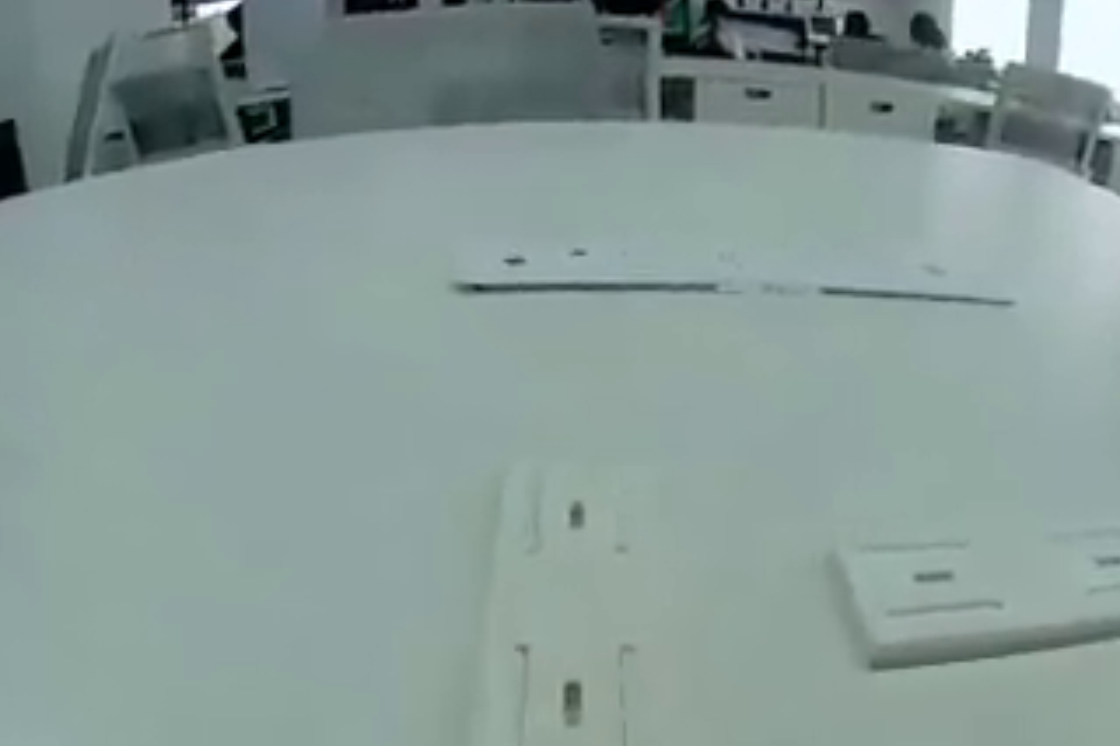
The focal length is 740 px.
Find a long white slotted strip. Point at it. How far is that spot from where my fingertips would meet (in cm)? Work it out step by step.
Where the fingertips would meet: at (552, 740), depth: about 12.4 cm
Long white slotted strip: at (568, 670), depth: about 16.3 cm
Ahead = object depth - fingertip depth = 16.3 - 12.4 = 3.9 cm
Right of the fingertips: about 0.3 cm
Down from the fingertips: about -0.2 cm
Straight-line distance = sqrt(ahead^2 + right^2 + down^2) = sqrt(3.9^2 + 0.3^2 + (-0.2)^2) = 3.9 cm
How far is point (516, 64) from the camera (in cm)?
103.7
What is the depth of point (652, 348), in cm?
30.4
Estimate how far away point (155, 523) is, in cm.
20.8
